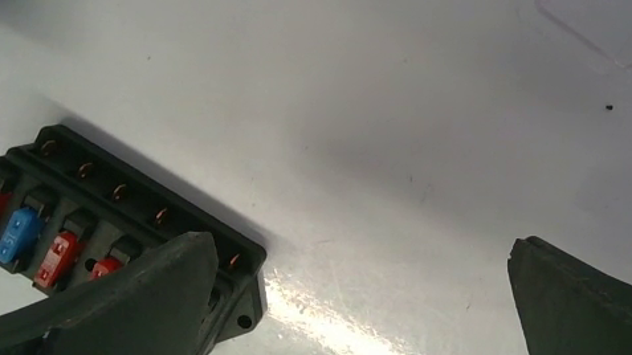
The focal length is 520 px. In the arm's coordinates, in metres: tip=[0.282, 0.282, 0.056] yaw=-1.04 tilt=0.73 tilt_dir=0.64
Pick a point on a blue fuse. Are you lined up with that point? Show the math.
Blue fuse: at (25, 225)
Spot straight below the gripper: (369, 215)
Offset right in the image ≈ -0.106 m
Offset up in the image ≈ 0.003 m
Image right, in the arm's axes = (cos(yaw), sin(yaw)) = (cos(-1.04), sin(-1.04)) = (0.506, -0.862)
Image up, in the arm's axes = (-sin(yaw), cos(yaw)) = (0.862, 0.506)
Move = offset right × image right + offset up × image up = -0.106 × (0.506, -0.862) + 0.003 × (0.862, 0.506) = (-0.051, 0.093) m
Goal = tip + move = (0.282, 0.282) + (-0.051, 0.093) = (0.231, 0.375) m
Length of the move = √((-0.051)² + 0.093²) = 0.106 m
Lined up (within 0.02 m)? 0.106 ≥ 0.02, so no
